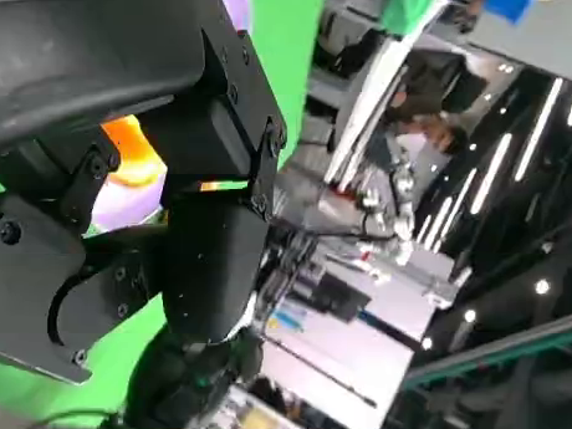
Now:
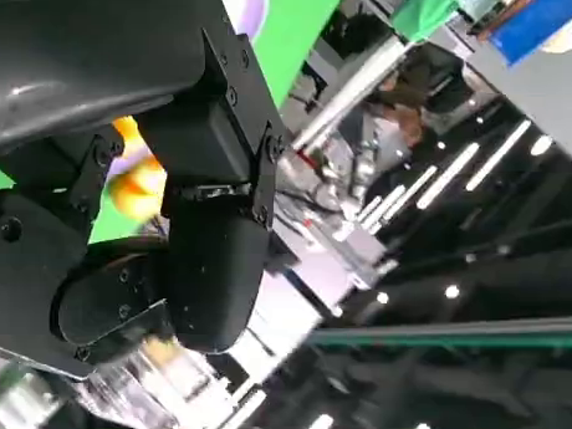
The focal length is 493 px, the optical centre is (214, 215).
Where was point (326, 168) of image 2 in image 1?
[366, 199]
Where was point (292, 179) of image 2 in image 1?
[336, 218]
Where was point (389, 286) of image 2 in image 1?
[473, 301]
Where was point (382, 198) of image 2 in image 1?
[432, 216]
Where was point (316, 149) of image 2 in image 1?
[350, 185]
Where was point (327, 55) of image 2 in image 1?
[329, 81]
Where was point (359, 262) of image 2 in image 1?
[433, 280]
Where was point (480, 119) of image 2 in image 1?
[503, 110]
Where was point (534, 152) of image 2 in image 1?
[571, 122]
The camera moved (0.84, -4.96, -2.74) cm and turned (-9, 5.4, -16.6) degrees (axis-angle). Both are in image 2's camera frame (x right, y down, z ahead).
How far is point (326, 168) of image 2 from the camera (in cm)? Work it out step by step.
Same point in image 1: (366, 199)
Lens distortion: small
With the camera's turn undone = (366, 199) rotated by (9, -5.4, 16.6) degrees = (328, 160)
Parallax in y = 160 - 168 = -8 px, too small to triangulate
Estimated depth ≈ 304.8 cm
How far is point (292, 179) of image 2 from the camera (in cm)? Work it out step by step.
Same point in image 1: (336, 218)
Lens distortion: small
With the camera's turn undone = (336, 218) rotated by (9, -5.4, 16.6) degrees = (294, 170)
Parallax in y = 170 - 179 = -9 px, too small to triangulate
Estimated depth ≈ 288.8 cm
